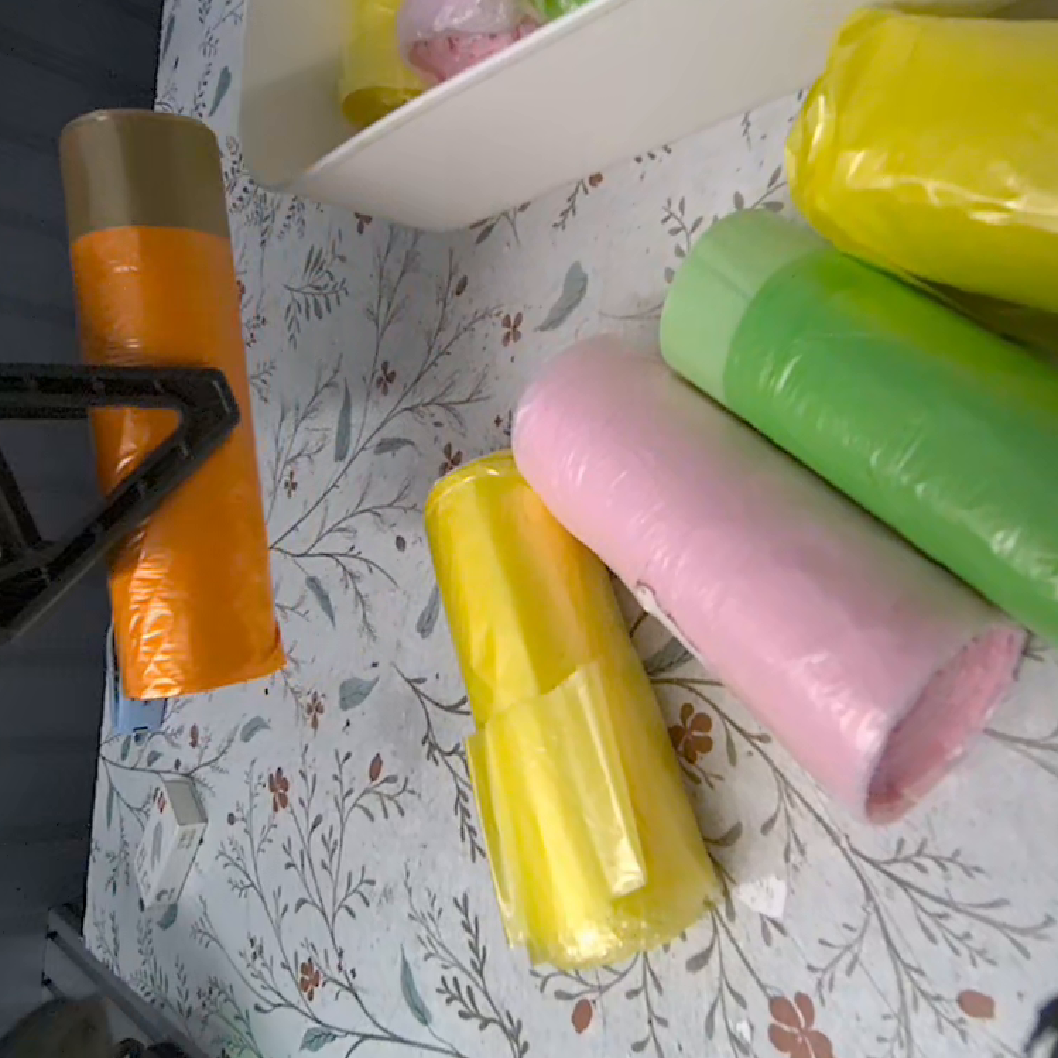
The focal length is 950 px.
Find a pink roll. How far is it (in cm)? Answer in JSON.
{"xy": [875, 663], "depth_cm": 18.2}
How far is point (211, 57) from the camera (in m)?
0.580
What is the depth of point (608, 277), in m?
0.315
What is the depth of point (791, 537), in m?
0.202
